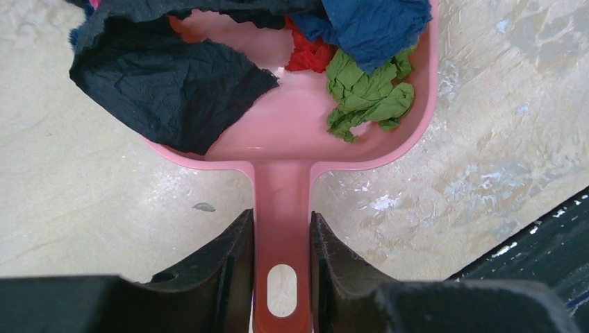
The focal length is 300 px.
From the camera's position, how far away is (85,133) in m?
0.190

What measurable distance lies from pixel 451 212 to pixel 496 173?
0.039 metres

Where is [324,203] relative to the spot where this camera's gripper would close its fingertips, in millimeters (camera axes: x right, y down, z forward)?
(24, -1, 50)

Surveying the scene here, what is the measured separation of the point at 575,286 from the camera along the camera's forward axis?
204 millimetres

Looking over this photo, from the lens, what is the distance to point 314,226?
120mm

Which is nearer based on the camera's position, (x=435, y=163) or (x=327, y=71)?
(x=327, y=71)

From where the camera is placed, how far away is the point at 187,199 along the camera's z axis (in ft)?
0.646

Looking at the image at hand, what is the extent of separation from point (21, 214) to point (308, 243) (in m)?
0.201

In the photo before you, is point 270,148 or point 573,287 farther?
point 573,287

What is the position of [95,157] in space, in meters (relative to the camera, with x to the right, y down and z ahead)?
(-0.132, -0.008, 0.192)

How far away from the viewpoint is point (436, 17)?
133mm

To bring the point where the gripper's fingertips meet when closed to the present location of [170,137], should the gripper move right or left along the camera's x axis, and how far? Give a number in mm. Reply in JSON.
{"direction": "left", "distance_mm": 47}

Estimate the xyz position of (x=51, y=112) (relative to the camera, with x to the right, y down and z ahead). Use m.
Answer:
(-0.158, -0.036, 0.188)

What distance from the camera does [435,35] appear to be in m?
0.133

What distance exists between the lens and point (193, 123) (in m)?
0.135

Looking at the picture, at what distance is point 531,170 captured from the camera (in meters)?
0.197

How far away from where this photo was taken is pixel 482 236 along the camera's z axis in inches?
8.01

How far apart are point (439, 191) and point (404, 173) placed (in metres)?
0.027

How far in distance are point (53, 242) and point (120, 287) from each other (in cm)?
22.1

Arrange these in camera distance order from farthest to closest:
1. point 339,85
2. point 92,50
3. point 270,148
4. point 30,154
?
1. point 30,154
2. point 270,148
3. point 339,85
4. point 92,50

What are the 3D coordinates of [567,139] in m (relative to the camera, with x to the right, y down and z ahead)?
(0.177, -0.020, 0.195)

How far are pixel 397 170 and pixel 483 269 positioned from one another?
9.3 cm

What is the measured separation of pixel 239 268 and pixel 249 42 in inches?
4.84

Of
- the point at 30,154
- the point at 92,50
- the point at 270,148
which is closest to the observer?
the point at 92,50

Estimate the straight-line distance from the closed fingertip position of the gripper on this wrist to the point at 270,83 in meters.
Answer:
0.072

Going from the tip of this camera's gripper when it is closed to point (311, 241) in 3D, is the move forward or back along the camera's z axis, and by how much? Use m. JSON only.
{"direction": "back", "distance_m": 0.032}

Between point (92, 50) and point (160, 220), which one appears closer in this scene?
point (92, 50)
